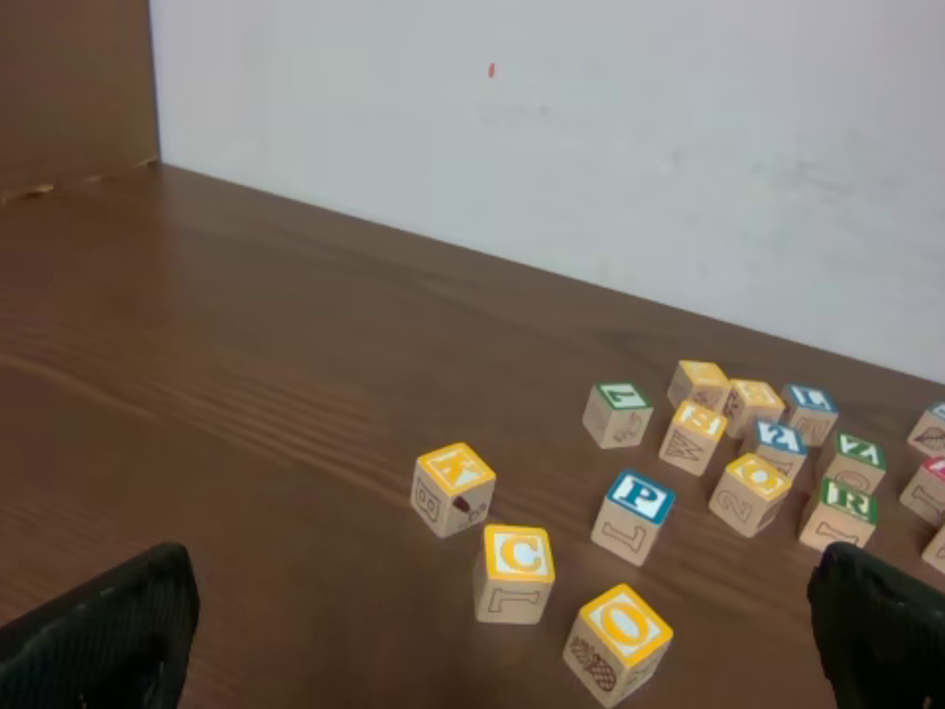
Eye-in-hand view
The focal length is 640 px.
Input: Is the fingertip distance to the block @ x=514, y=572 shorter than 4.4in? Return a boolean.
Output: False
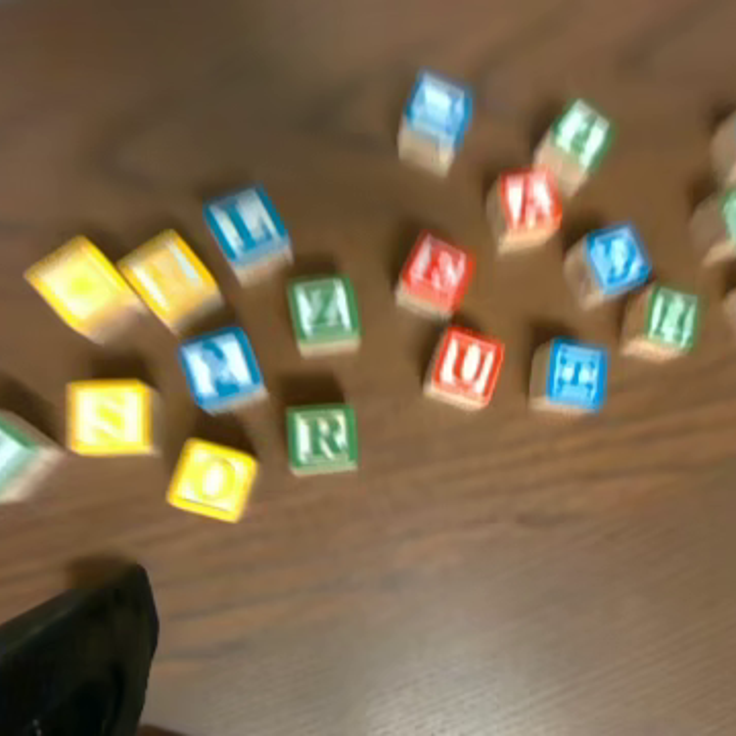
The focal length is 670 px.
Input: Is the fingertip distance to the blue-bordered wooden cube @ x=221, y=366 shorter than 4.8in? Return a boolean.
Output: False
